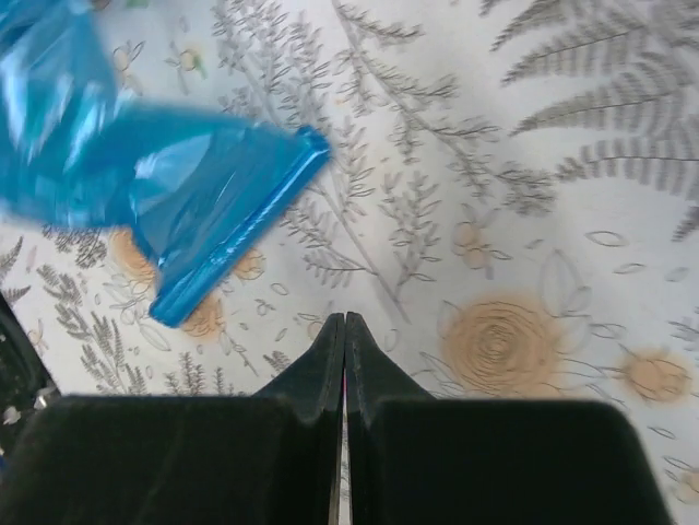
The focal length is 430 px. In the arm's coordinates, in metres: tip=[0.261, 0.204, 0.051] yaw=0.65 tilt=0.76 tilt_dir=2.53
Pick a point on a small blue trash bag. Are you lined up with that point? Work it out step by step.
Small blue trash bag: at (95, 158)
Going straight down, the gripper lands at: (369, 299)
Gap right in the image ≈ -0.125 m
Gap up in the image ≈ 0.061 m
Image right, in the arm's axes = (cos(yaw), sin(yaw)) = (cos(0.65), sin(0.65)) = (0.796, 0.605)
Image up, in the arm's axes = (-sin(yaw), cos(yaw)) = (-0.605, 0.796)
Move = gap right * image right + gap up * image up = -0.125 * (0.796, 0.605) + 0.061 * (-0.605, 0.796) = (-0.136, -0.027) m
Goal = tip + move = (0.261, 0.204) + (-0.136, -0.027) = (0.125, 0.177) m
Length of the move = sqrt((-0.136)^2 + (-0.027)^2) = 0.139 m
Lined up (within 0.02 m)? 0.139 >= 0.02, so no
